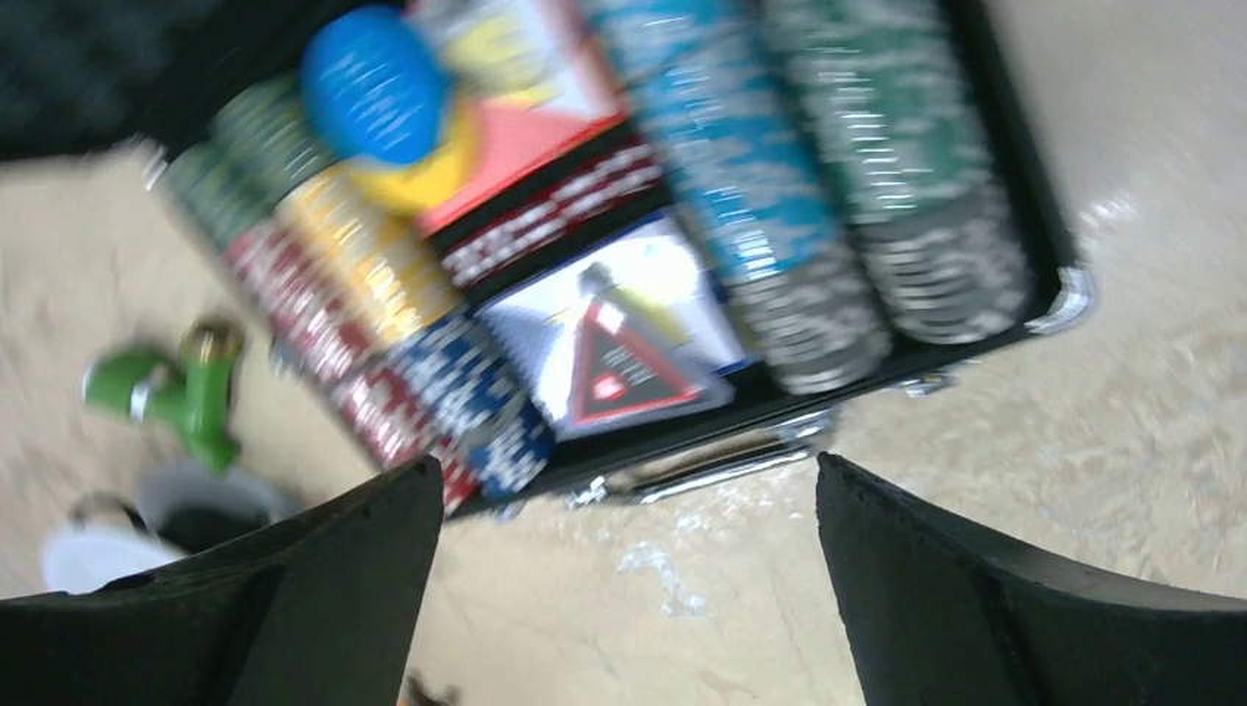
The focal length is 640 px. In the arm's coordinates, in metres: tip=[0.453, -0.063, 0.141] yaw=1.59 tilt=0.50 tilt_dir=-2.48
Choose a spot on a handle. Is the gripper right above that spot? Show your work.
Handle: pixel (785, 452)
Where the gripper would land: (713, 327)
Error right in the picture ≈ 0.030 m
Error up in the picture ≈ -0.067 m
Picture right, in the arm's axes = (cos(yaw), sin(yaw)) = (cos(1.59), sin(1.59)) = (-0.019, 1.000)
Picture up, in the arm's axes = (-sin(yaw), cos(yaw)) = (-1.000, -0.019)
Move = error right · picture right + error up · picture up = 0.030 · (-0.019, 1.000) + (-0.067) · (-1.000, -0.019) = (0.066, 0.031) m
Target = tip + move = (0.453, -0.063) + (0.066, 0.031) = (0.519, -0.032) m
Length of the move = √(0.066² + 0.031²) = 0.073 m
Lined up (within 0.02 m)? 0.073 ≥ 0.02, so no
